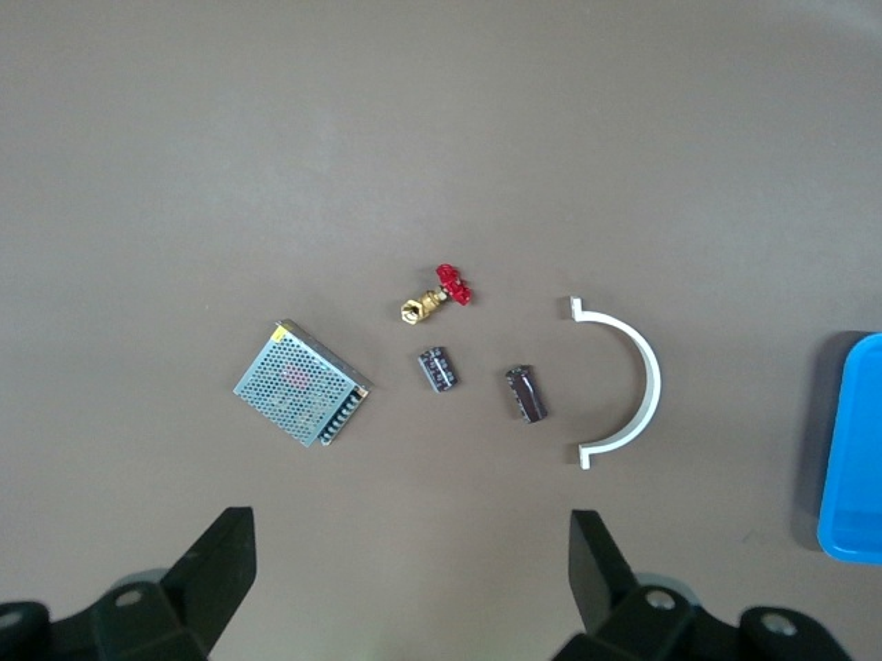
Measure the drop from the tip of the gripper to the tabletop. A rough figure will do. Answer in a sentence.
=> I'd estimate 47 cm.
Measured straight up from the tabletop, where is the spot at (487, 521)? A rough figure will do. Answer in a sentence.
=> Its height is 0 cm.
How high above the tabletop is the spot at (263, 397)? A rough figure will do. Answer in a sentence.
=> It's 3 cm up.
